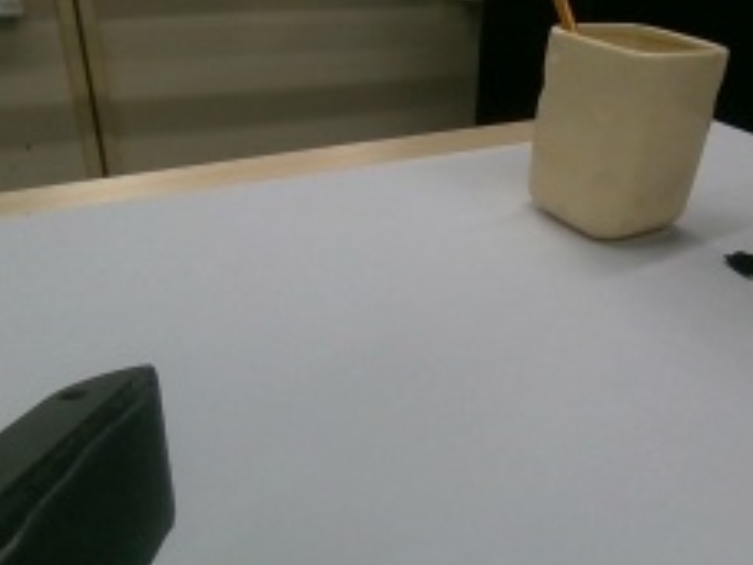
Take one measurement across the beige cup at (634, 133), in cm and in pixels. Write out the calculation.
Real size ~ 9.8 cm
Edges: (535, 117), (701, 145)
Size in pixels = sqrt((701 - 535)**2 + (145 - 117)**2) = 168 px
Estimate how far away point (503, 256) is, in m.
0.408
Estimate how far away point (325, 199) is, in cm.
45.4
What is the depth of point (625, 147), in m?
0.397
